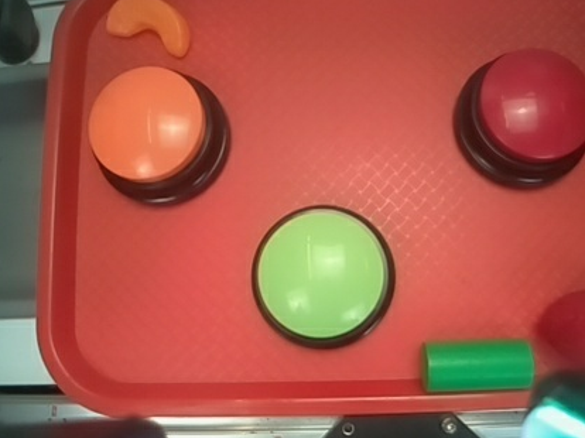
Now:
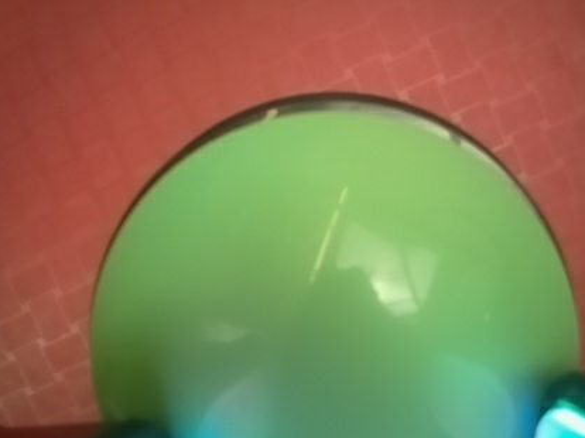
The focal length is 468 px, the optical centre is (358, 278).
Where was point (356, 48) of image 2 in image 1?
[296, 195]
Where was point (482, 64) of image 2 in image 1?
[334, 183]
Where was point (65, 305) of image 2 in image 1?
[239, 307]
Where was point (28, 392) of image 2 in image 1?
[236, 341]
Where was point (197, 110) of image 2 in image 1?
[257, 232]
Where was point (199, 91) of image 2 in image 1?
[255, 226]
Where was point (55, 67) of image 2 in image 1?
[208, 236]
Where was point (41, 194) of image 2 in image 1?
[219, 276]
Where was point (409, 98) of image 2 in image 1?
[317, 202]
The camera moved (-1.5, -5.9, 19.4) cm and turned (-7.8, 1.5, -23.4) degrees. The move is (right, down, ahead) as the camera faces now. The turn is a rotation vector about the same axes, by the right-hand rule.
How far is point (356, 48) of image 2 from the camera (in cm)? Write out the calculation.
Match in image 1: (296, 195)
Lens distortion: small
Without the rotation = (296, 195) rotated by (7.8, -1.5, 23.4) degrees = (334, 107)
Parallax in y = 107 - 48 = 59 px
Pixels from centre = 107 - 278 = -171 px
Depth = (focal length × move down - pixels from centre × move ahead) / parallax = (468 × (-5.9) - (-171) × 19.4) / 59 = (-2761.2 - (-3317.4)) / 59 = 556.2 / 59 = 9.4 cm
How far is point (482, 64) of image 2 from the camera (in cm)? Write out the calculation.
Match in image 1: (334, 183)
Lens distortion: small
Without the rotation = (334, 183) rotated by (7.8, -1.5, 23.4) degrees = (375, 112)
Parallax in x = 375 - 482 = -107 px
Pixels from centre = 375 - 358 = 17 px
Depth = (focal length × move right - pixels from centre × move ahead) / parallax = (468 × (-1.5) - 17 × 19.4) / (-107) = (-702 - 329.8) / (-107) = -1031.8 / (-107) = 9.6 cm
